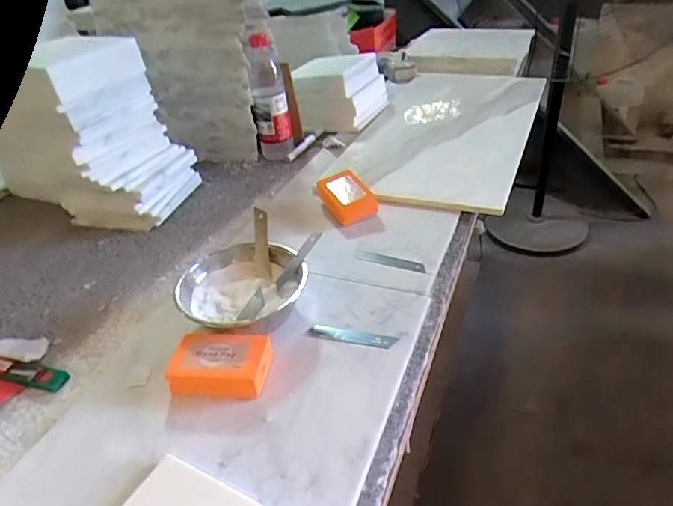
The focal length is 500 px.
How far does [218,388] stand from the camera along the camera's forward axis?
1.605ft

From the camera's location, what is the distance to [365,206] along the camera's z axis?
2.519 ft

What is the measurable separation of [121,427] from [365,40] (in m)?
1.28

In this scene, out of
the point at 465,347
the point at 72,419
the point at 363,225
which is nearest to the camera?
the point at 72,419

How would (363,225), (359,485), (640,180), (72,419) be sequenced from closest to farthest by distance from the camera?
(359,485), (72,419), (363,225), (640,180)

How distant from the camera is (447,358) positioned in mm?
1498

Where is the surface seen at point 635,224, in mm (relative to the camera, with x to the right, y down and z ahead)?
(1195, -112, 2004)

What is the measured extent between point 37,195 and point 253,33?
20.08 inches

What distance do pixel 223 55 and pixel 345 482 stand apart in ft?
2.56

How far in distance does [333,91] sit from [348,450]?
0.78 m

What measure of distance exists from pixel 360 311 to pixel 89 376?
310 millimetres

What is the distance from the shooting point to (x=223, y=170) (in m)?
0.98

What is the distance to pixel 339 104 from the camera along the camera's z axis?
105.2 centimetres

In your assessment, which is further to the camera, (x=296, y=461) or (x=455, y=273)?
(x=455, y=273)

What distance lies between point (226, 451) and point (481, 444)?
3.359ft

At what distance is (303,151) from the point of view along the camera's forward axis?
1.04 metres

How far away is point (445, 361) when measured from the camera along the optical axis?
1.49 metres

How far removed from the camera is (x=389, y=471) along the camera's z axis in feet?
1.44

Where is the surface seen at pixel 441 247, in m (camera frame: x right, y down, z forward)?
(0.140, -0.007, 0.669)

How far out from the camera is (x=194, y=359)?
1.665ft

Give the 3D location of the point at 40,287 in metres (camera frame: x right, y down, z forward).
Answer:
(-0.420, 0.049, 0.712)

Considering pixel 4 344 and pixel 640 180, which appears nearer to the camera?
pixel 4 344
